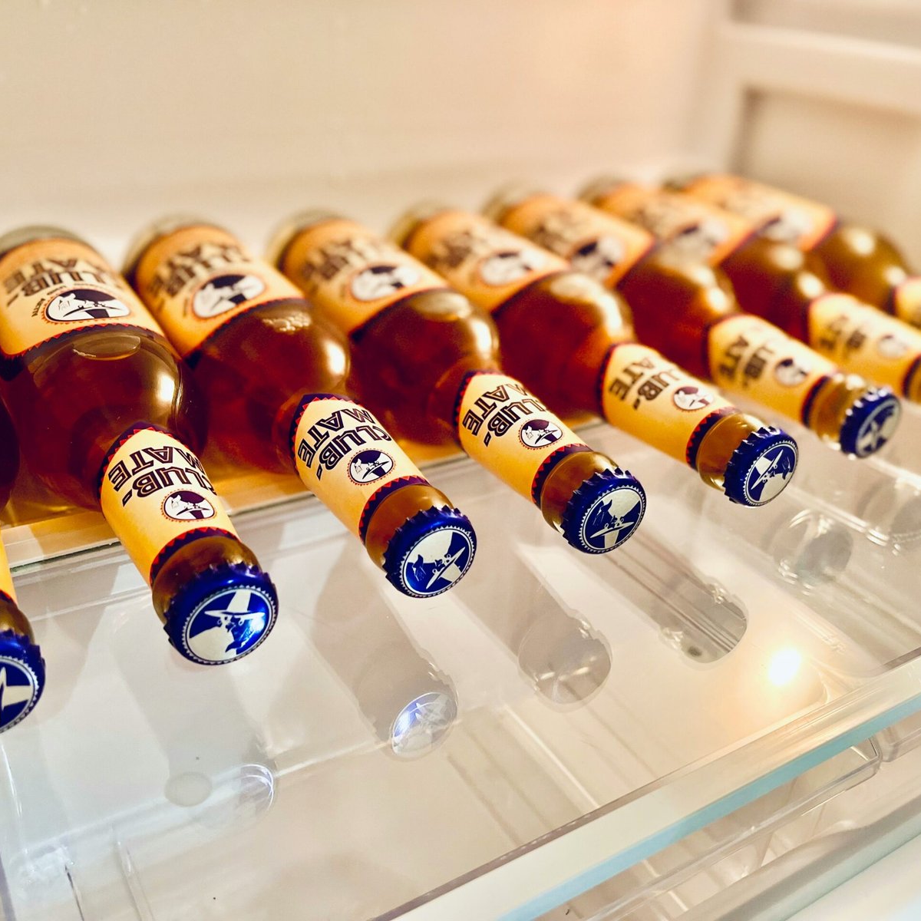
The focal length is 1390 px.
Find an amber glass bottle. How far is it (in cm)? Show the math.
Location: (119, 430)
Edges: (4, 235), (244, 655)
Size in pixels = sqrt((244 - 4)^2 + (655 - 235)^2) = 484 px
True size ≈ 14.4 cm
Distance from the camera = focal length * true size / size in pixels = 1390 * 14.4 / 484 = 41.4 cm
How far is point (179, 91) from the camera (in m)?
0.56
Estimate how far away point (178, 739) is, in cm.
39.2
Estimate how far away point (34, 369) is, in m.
0.42
